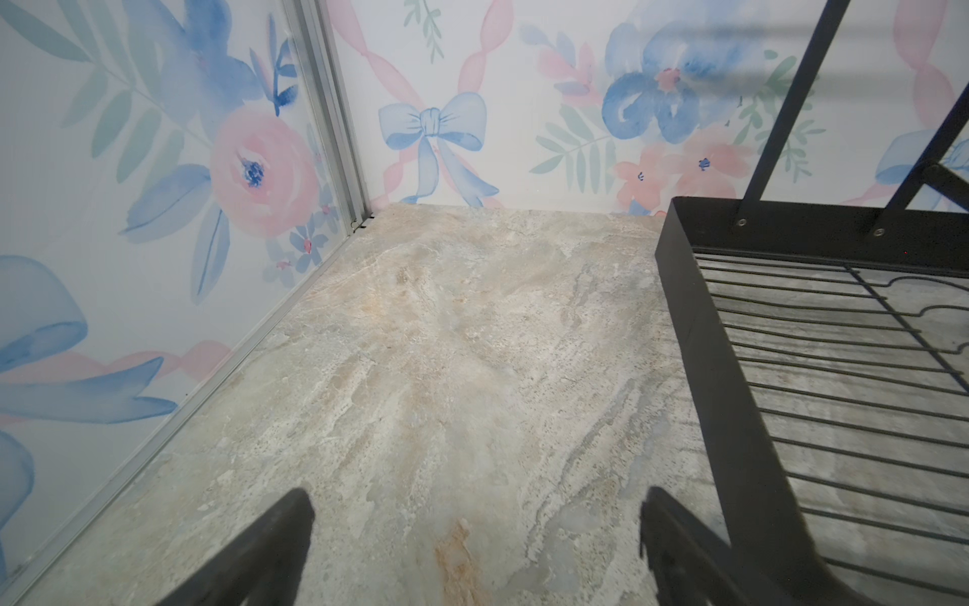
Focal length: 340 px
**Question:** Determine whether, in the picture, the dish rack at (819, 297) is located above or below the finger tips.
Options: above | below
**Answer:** above

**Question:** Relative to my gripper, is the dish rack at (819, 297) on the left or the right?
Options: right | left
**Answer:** right

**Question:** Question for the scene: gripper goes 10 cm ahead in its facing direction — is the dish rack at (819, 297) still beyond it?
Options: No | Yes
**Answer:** Yes

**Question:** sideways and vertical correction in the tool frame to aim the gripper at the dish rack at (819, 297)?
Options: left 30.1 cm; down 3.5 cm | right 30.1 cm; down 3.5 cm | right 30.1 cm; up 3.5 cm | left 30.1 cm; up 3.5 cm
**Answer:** right 30.1 cm; down 3.5 cm

